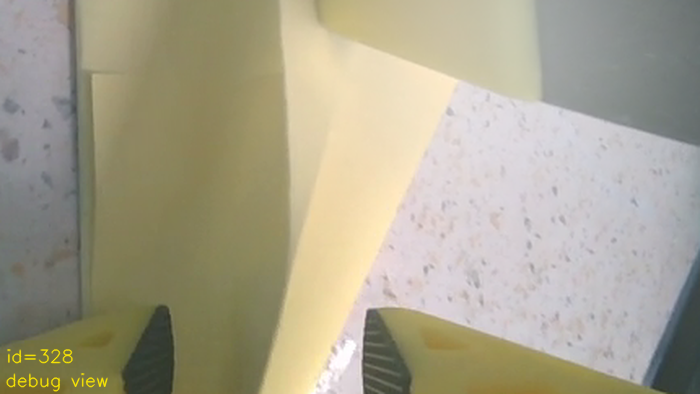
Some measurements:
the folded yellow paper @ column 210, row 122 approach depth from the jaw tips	1.0 inches
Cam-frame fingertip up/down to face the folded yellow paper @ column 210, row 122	up
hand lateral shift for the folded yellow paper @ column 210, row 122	left: 0.4 inches
